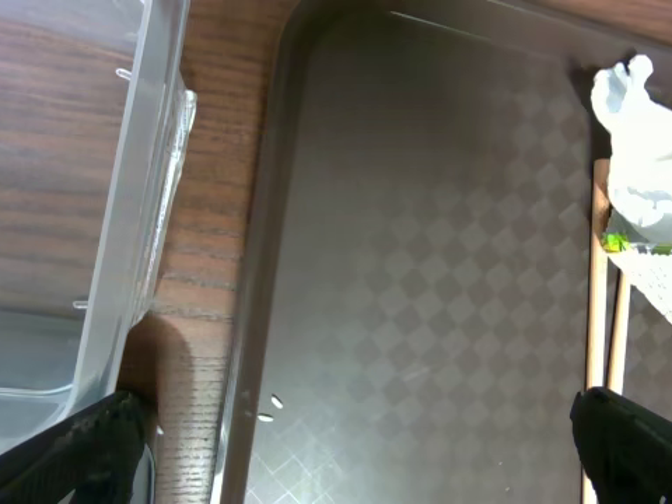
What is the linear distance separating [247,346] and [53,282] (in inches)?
3.30

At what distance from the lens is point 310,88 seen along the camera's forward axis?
8.07 inches

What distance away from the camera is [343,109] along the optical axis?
20.8cm

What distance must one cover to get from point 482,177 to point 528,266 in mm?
53

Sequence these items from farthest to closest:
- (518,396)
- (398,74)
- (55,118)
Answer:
(518,396) > (398,74) > (55,118)

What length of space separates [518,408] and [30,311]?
0.234 m

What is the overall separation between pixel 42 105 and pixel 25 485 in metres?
0.170

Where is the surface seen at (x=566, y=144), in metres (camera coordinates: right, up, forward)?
(0.119, 0.055, 0.227)

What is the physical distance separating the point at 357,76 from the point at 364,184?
0.161 ft

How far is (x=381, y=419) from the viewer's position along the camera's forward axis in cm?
22.2

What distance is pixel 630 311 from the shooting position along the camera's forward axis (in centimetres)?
24.1

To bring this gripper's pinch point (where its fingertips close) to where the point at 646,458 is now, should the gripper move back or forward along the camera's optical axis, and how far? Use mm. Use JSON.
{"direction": "back", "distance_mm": 26}

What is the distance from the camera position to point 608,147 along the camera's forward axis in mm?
232

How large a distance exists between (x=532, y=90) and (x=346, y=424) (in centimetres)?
18.9

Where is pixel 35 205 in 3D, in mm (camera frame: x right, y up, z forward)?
(-122, 19, 191)

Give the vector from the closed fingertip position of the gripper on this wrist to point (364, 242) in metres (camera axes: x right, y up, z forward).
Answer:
(0.010, 0.038, 0.119)

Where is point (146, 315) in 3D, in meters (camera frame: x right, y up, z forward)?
(-0.082, -0.028, 0.201)

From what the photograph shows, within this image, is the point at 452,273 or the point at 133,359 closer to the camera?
the point at 133,359

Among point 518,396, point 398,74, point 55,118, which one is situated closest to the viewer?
point 55,118

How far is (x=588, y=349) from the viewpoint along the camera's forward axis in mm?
238

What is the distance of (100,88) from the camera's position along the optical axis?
19.1 cm

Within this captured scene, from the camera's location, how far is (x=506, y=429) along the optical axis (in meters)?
0.234

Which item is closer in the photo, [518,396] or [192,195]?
[192,195]

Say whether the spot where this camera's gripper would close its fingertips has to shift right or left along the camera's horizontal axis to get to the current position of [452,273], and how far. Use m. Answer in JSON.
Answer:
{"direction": "right", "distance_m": 0.054}

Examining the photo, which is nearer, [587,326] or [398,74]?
[398,74]

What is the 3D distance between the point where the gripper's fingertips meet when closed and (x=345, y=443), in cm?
13.8

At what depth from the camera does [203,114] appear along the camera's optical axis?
0.652 feet
